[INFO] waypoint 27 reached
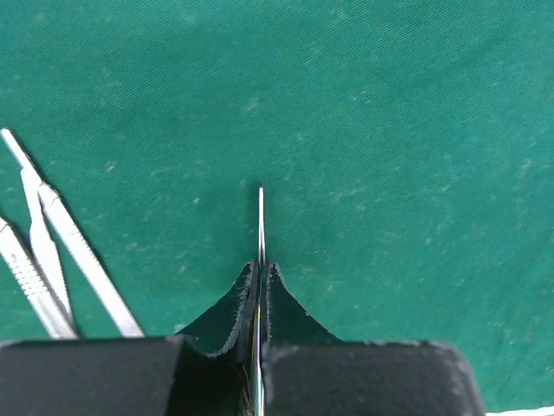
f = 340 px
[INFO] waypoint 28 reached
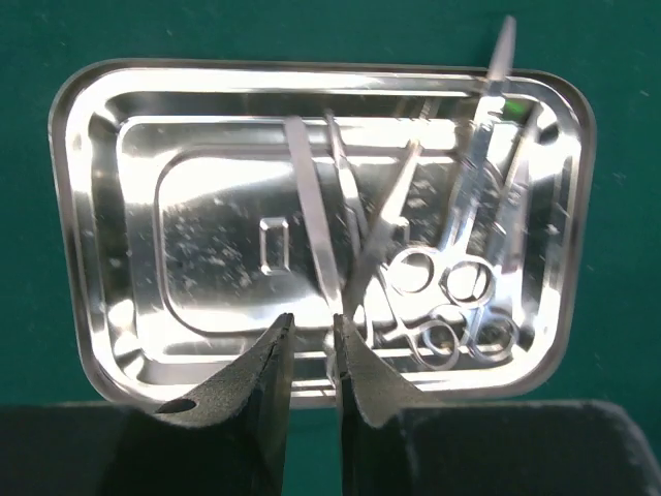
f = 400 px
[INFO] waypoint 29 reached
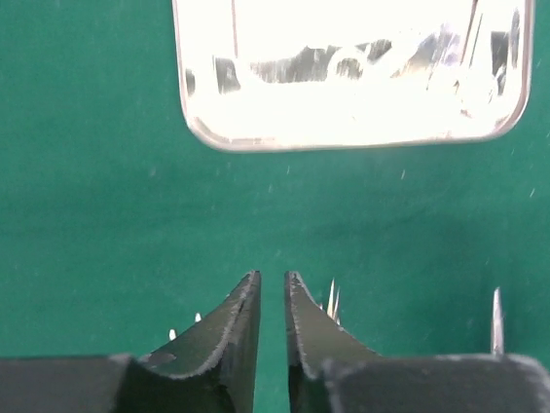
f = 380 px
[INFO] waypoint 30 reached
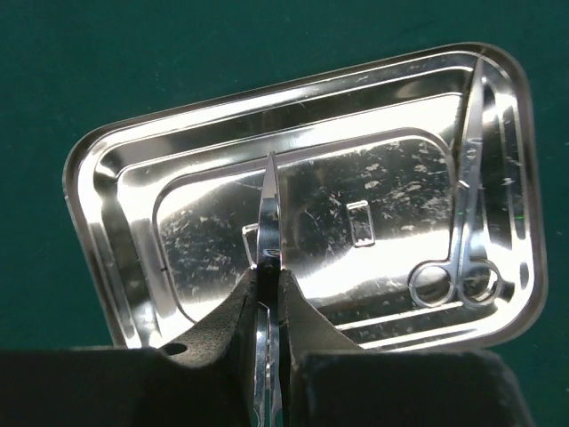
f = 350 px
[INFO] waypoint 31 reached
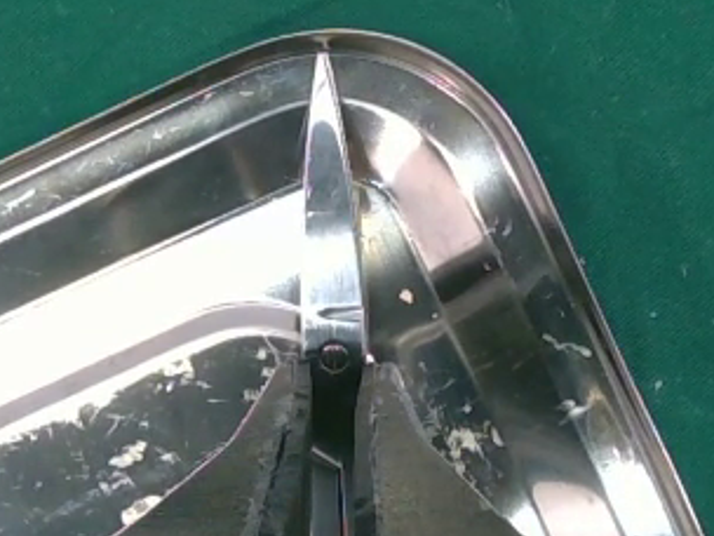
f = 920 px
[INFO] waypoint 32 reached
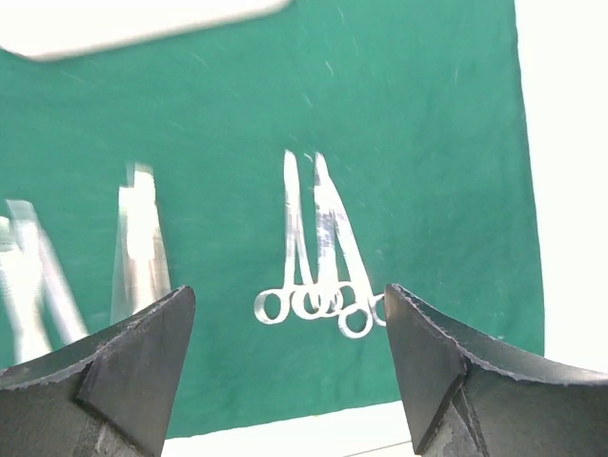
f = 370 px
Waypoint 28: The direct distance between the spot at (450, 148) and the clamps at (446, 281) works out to 6.7 cm.
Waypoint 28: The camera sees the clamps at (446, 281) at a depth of 20.8 cm.
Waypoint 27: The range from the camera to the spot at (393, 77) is 13.0 cm.
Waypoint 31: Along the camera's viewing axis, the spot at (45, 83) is 15.1 cm out.
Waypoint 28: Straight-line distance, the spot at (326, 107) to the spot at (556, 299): 15.5 cm.
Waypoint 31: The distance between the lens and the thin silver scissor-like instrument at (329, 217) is 14.1 cm.
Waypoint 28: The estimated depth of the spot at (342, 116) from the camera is 18.7 cm.
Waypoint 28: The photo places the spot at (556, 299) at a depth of 21.4 cm.
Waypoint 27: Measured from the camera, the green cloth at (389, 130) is 13.9 cm away.
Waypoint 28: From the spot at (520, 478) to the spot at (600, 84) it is 22.3 cm.
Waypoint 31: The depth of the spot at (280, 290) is 14.9 cm.
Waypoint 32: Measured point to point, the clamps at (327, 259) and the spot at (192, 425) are 18.4 cm apart.
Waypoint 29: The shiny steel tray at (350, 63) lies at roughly 26.4 cm from the camera.
